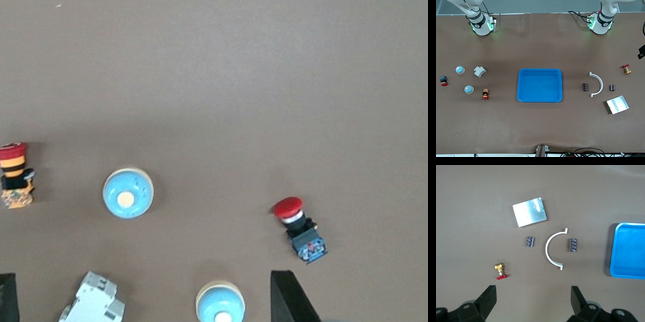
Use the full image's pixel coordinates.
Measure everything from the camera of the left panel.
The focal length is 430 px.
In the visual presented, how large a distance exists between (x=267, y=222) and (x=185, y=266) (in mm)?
122

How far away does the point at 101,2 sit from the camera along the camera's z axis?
20.17 inches

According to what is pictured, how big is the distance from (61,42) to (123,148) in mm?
154

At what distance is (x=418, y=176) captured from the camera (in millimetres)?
593

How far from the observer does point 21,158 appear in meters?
0.516

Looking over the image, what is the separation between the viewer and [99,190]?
21.84 inches

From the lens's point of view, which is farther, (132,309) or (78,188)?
(132,309)

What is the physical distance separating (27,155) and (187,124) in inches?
8.31

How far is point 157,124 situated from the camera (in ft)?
1.796

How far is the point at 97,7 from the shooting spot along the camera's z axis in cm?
51.3

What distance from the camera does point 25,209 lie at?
0.549m

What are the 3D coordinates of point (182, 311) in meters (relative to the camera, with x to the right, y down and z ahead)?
(-0.044, 0.200, 0.595)

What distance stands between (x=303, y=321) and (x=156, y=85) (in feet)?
1.472

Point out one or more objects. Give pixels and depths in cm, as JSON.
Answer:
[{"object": "white block-shaped breaker", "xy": [89, 311], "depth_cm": 54.4}]

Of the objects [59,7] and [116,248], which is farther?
[116,248]

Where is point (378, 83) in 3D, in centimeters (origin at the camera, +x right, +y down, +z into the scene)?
(20.9, -10.0, 56.5)

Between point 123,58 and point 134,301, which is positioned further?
point 134,301

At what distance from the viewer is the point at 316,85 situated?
1.831 feet
